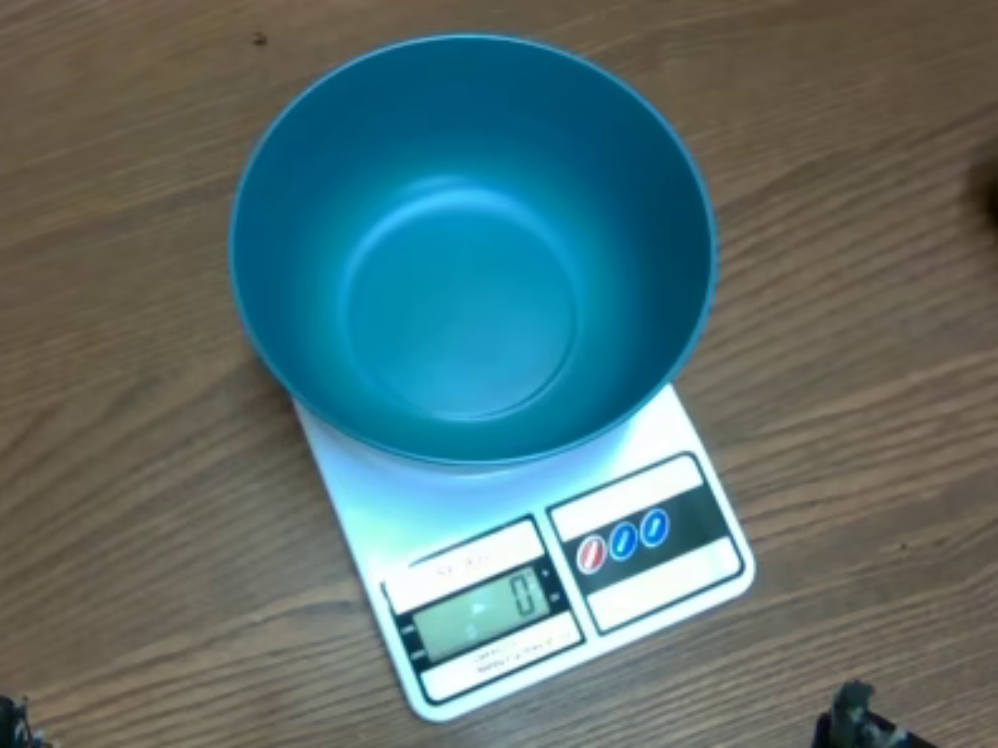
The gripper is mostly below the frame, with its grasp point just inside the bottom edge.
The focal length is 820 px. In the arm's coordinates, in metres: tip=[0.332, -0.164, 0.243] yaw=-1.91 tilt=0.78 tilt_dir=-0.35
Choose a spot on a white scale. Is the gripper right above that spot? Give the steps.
White scale: pixel (633, 545)
Where the gripper would land: (419, 732)
Offset right in the image ≈ 0.086 m
Offset up in the image ≈ 0.074 m
Image right, in the arm's axes = (cos(yaw), sin(yaw)) = (cos(-1.91), sin(-1.91)) = (-0.333, -0.943)
Image up, in the arm's axes = (-sin(yaw), cos(yaw)) = (0.943, -0.333)
Move = offset right × image right + offset up × image up = 0.086 × (-0.333, -0.943) + 0.074 × (0.943, -0.333) = (0.041, -0.106) m
Goal = tip + move = (0.332, -0.164) + (0.041, -0.106) = (0.373, -0.270) m
Length of the move = √(0.041² + (-0.106)²) = 0.114 m
Lined up (within 0.02 m)? 0.114 ≥ 0.02, so no
